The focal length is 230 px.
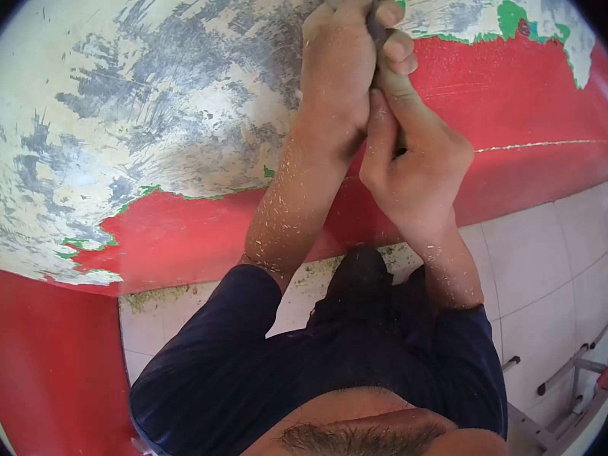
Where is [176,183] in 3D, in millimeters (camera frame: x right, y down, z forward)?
(-203, -73, 330)

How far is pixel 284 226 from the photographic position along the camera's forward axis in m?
0.24

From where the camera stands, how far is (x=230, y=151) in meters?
0.29

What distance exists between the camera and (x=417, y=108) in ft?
0.37

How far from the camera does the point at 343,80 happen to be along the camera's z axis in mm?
116

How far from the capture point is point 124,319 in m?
1.32

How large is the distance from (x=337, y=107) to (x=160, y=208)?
385mm

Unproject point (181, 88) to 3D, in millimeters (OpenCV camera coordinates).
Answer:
(-119, -139, 176)

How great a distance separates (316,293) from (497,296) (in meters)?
0.84

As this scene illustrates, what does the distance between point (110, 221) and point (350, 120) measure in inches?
20.16

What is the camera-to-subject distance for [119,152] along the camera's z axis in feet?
0.73

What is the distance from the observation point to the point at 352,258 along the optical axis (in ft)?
2.80

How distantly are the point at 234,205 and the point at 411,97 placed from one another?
0.38 meters

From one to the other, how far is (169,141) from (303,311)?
2.937 ft

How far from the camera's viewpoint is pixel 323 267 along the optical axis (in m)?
1.01

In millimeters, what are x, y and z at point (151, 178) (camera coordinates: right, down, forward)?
(-231, -78, 296)

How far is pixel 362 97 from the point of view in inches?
5.03
